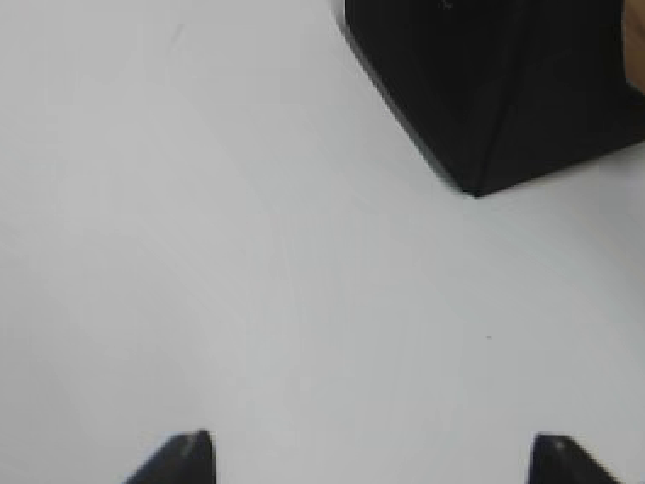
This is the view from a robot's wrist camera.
- What is the distance between the spot at pixel (x=262, y=107) and the spot at pixel (x=389, y=226), measured point to point?
a. 3 inches
b. 4 inches
- b
- Determine whether the spot at pixel (x=406, y=328) is located at a distance greater than 30 inches from the camera.
a. No
b. Yes
- a
- Check whether the distance from the camera to the spot at pixel (x=603, y=420) is below 20 inches.
a. No
b. Yes
- b
- How far is the spot at pixel (x=131, y=118) away from the spot at pixel (x=406, y=328)?
a. 7 inches
b. 1 inch
c. 4 inches
d. 2 inches
- a
